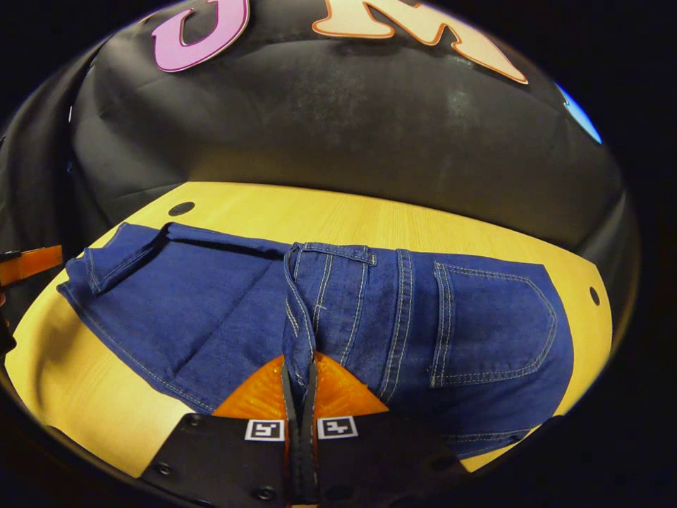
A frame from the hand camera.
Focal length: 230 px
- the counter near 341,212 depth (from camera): 35.4cm
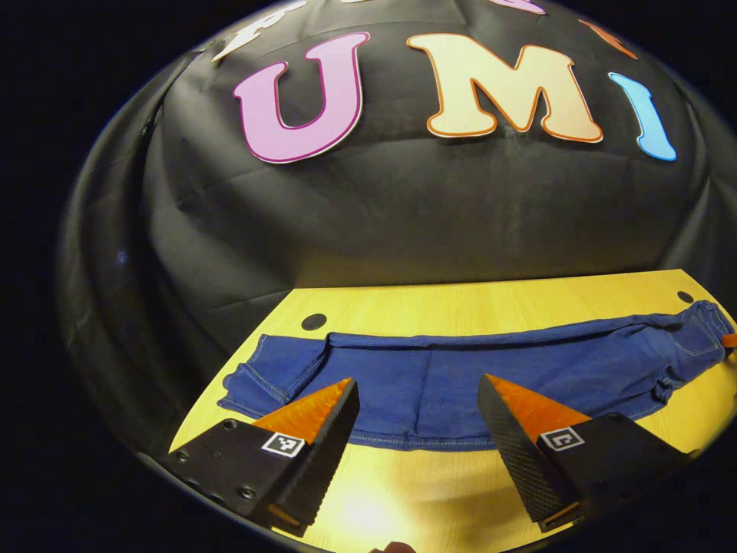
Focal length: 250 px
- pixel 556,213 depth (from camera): 34.1cm
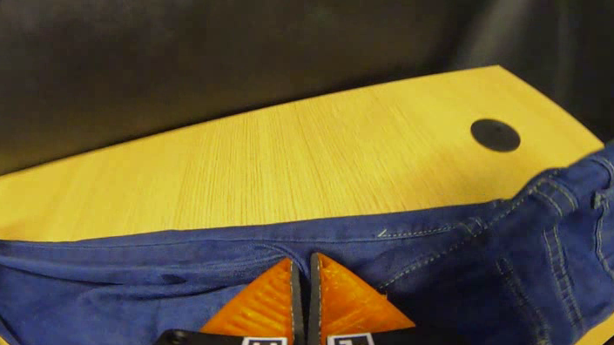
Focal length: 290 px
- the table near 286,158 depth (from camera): 24.8cm
